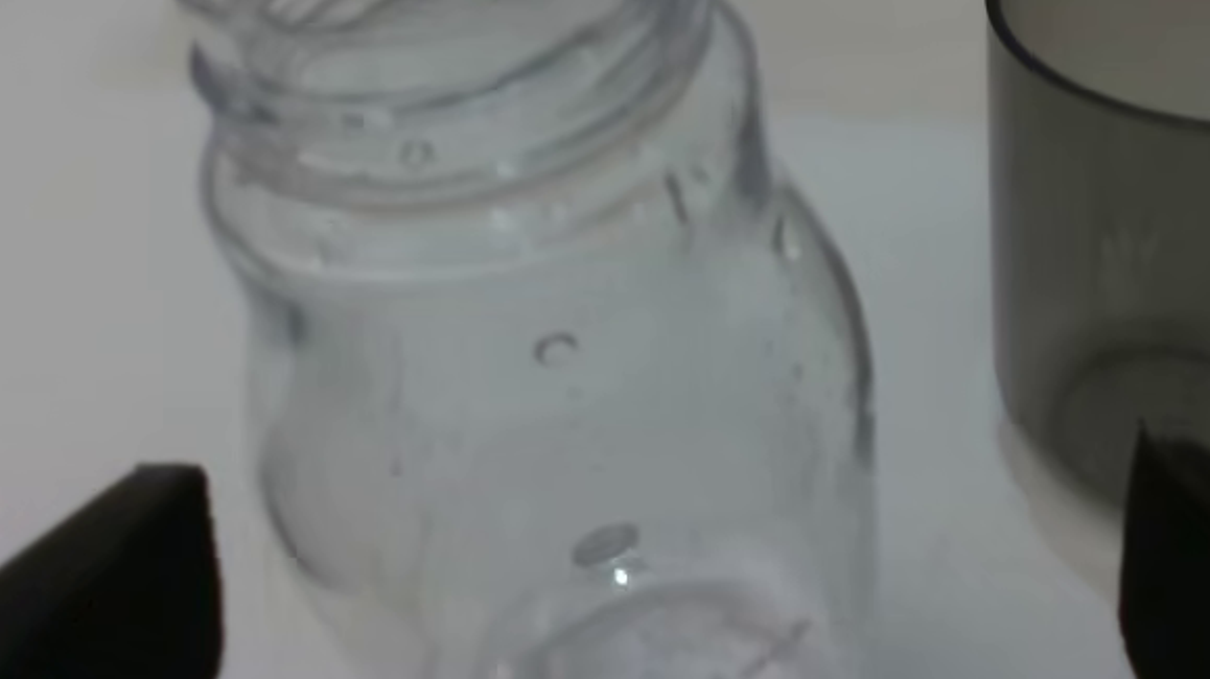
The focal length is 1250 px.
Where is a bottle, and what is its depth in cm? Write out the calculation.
Location: (527, 316)
Edge pixels: (250, 324), (812, 211)
Size in the image = √((812 - 250)² + (324 - 211)²) = 573 px
Real size ≈ 14.1 cm
Distance = focal length · real size / size in the image = 1250 · 14.1 / 573 = 30.8 cm
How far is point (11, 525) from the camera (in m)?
0.27
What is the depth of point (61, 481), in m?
0.28
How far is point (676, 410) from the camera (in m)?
0.26
